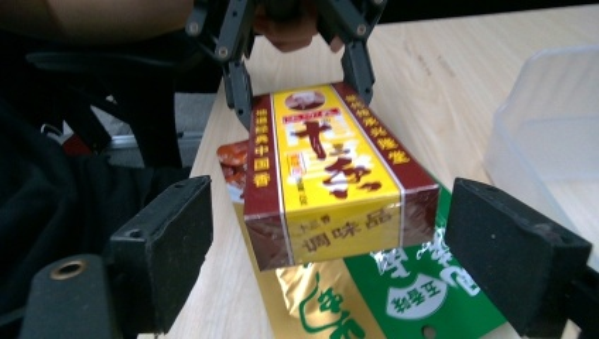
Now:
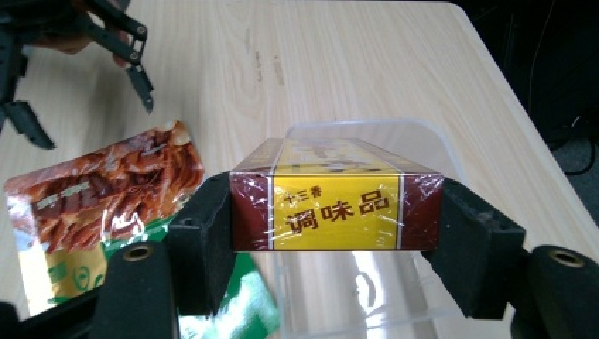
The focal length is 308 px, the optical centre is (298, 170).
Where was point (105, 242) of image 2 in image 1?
hidden
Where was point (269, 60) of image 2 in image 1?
[433, 60]
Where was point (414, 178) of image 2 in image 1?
moved
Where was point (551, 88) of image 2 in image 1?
out of view
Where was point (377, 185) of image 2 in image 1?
moved
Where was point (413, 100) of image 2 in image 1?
out of view
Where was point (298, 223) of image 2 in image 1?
moved
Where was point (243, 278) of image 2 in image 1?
hidden
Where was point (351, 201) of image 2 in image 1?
moved
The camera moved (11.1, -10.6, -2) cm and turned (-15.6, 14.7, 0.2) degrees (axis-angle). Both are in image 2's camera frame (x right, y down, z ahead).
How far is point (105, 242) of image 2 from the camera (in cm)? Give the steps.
In image 1: hidden, so can't triangulate
Depth by eye ≈ 25.3 cm
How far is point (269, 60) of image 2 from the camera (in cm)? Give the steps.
In image 1: (433, 60)
Lens distortion: small
With the camera's turn undone = (433, 60) rotated by (15.6, -14.7, -0.2) degrees = (358, -34)
Shift in y = -34 - 60 = -94 px
Pixels from centre = -34 - 170 = -204 px
Depth = (focal length · move down - pixels from centre · move ahead) / shift = (308 · (-10.6) - (-204) · (-2)) / (-94) = (-3264.8 - 408) / (-94) = -3672.8 / (-94) = 39.1 cm
